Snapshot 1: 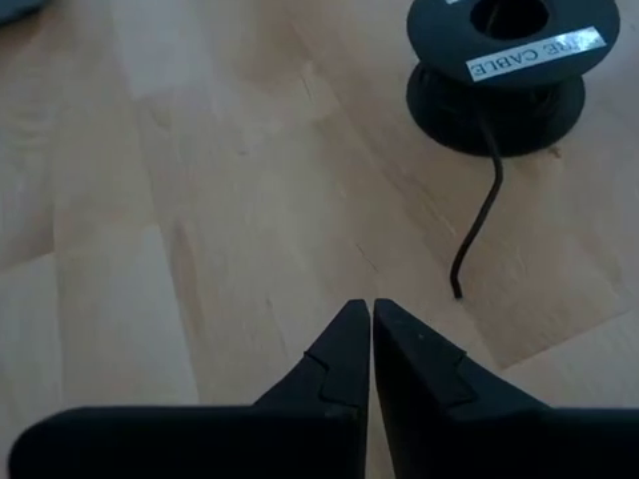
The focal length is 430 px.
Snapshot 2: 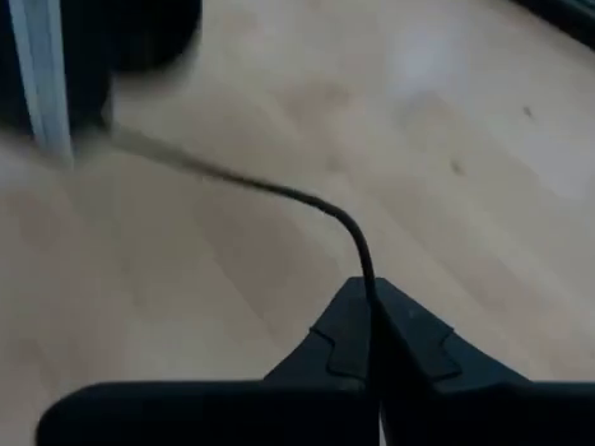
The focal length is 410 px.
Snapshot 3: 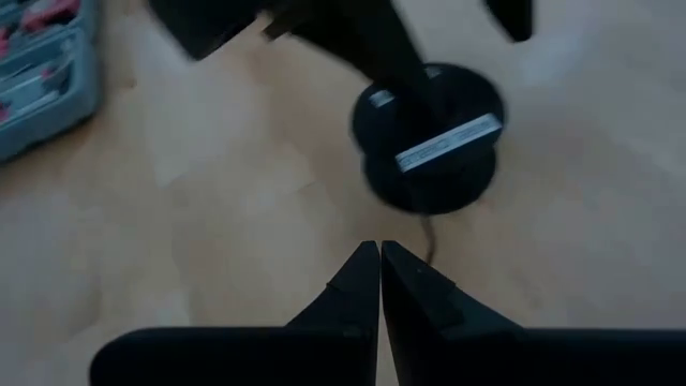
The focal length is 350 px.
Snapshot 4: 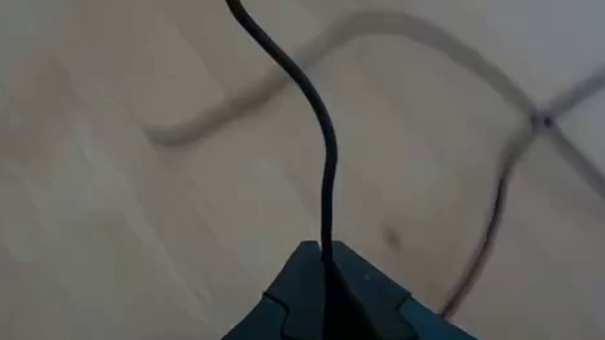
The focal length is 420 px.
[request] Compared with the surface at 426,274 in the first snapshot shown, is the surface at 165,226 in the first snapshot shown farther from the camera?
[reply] Yes
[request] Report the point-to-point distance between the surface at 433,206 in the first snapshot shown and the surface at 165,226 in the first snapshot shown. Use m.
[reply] Straight line: 0.102 metres.
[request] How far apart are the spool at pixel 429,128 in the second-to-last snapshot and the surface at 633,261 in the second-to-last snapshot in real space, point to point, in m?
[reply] Around 0.096 metres, point to point.
